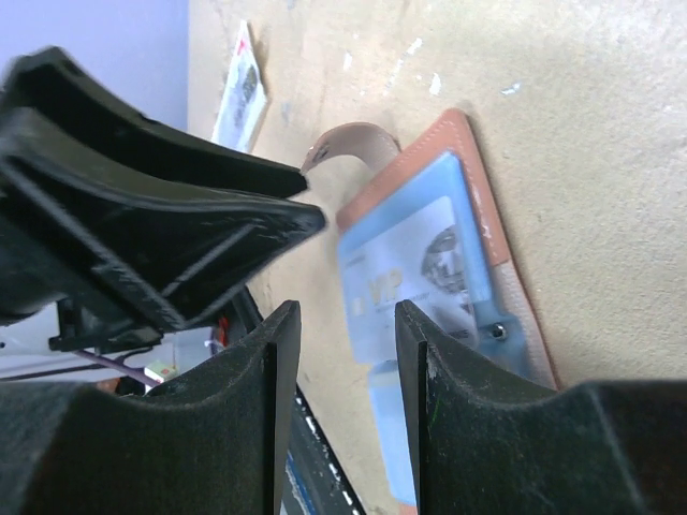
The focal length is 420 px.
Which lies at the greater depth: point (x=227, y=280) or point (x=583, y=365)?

point (x=227, y=280)

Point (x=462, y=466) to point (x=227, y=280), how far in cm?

15.3

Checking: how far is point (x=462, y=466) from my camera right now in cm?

6.2

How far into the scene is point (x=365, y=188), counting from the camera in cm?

20.6

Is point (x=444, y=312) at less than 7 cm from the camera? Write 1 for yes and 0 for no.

0

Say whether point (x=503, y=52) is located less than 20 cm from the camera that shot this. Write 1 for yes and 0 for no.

1

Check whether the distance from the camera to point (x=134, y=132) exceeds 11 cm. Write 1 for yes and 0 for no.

1

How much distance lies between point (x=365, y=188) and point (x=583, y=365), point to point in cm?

12.3

